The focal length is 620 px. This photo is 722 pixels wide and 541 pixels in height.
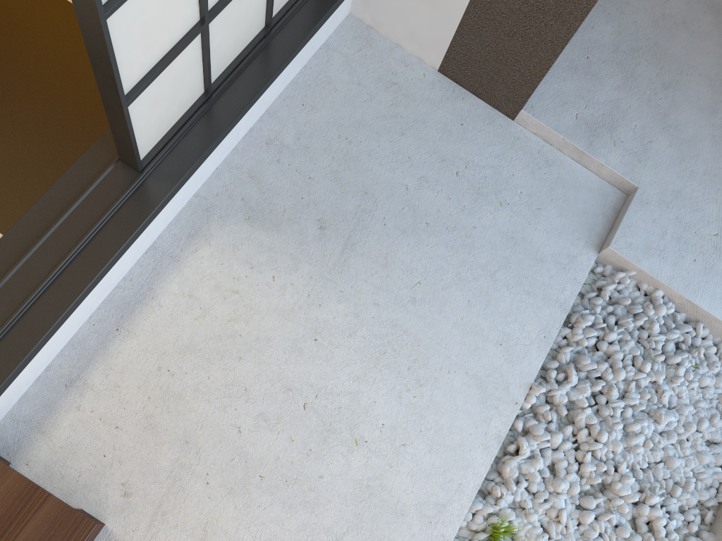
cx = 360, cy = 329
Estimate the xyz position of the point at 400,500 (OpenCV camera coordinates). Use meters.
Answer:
(0.11, 0.46, 1.68)

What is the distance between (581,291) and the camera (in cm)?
205

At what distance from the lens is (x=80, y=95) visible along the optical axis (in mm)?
1699

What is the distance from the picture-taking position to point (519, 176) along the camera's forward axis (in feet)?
6.79

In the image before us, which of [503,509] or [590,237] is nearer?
[503,509]

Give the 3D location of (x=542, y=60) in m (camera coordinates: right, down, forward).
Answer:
(0.55, -0.81, 1.88)

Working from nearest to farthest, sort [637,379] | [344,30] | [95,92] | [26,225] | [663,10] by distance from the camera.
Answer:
[26,225]
[95,92]
[637,379]
[344,30]
[663,10]

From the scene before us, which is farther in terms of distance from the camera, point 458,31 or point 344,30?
point 344,30

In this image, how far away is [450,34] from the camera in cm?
198

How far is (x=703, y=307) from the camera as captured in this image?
6.52 ft

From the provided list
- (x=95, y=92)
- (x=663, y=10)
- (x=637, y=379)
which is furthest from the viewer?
(x=663, y=10)

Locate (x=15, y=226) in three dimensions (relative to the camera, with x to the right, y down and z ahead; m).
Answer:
(-0.86, -0.26, 1.55)

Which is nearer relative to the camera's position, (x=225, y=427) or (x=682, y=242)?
(x=225, y=427)

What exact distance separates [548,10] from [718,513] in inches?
61.8

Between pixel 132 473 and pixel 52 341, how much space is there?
384 millimetres

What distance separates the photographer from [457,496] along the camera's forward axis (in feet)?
5.62

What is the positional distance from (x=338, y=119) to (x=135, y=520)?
4.36 ft

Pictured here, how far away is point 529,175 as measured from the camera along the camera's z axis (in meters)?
2.08

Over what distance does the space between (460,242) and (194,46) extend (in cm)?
93

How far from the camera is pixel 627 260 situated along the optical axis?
6.52 ft

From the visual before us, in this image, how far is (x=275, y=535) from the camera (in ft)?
5.22

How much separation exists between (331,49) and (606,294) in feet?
3.97

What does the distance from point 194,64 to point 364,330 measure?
837mm
